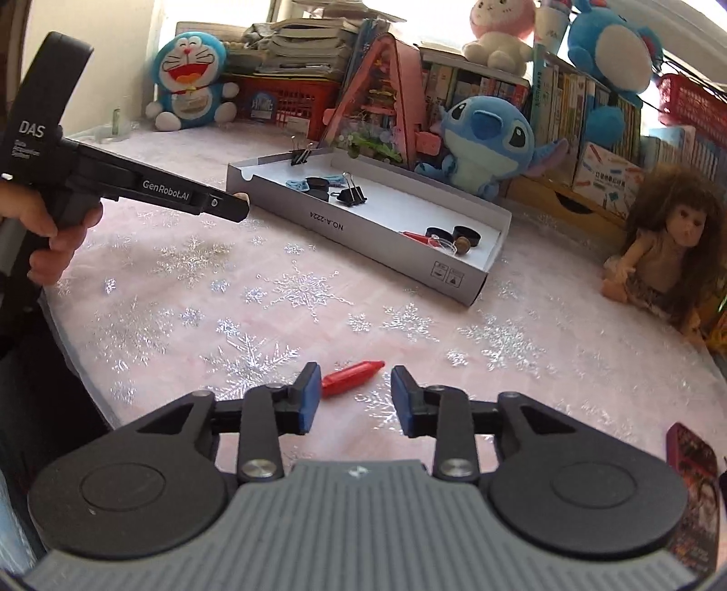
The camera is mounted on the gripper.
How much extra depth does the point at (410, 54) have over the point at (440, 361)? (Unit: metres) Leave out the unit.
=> 0.25
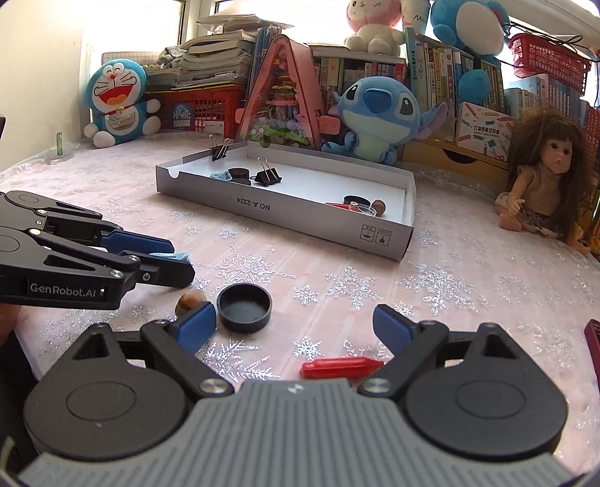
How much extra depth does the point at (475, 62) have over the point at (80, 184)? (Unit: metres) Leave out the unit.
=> 0.08
